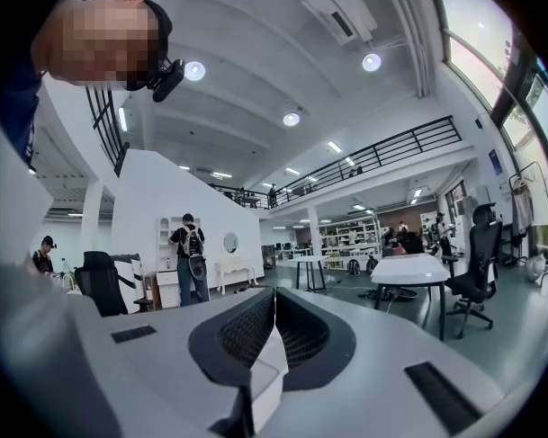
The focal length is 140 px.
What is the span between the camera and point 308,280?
10.033 ft

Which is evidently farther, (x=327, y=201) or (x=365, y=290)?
(x=327, y=201)

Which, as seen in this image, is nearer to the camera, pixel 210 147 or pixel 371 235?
pixel 371 235

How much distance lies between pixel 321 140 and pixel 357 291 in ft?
17.81

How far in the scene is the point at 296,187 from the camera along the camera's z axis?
6138mm

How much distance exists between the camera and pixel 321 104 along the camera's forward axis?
428.4 cm

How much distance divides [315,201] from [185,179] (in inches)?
169.89

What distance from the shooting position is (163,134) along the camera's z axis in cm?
462.1

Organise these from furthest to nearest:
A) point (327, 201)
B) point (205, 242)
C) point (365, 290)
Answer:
point (327, 201)
point (205, 242)
point (365, 290)

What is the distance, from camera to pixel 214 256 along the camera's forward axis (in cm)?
333.0

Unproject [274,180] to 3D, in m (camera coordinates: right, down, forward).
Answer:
(-0.004, -2.481, 8.480)

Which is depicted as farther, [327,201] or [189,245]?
[327,201]

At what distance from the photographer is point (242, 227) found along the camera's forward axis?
4.14 m

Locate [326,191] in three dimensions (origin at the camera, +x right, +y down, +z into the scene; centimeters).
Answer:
(181.9, -97.9, 449.6)

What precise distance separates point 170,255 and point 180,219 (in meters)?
0.89

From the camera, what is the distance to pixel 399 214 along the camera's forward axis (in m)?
5.30

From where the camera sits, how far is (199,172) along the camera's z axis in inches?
298.28

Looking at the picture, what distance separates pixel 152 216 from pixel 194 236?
1.31m

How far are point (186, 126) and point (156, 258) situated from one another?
5.56 m

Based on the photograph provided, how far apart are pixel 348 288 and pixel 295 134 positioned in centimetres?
626.4

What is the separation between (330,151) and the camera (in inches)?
237.73

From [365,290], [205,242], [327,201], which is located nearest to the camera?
[365,290]

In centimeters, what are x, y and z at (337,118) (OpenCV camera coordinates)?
(242.7, -387.5, 420.2)
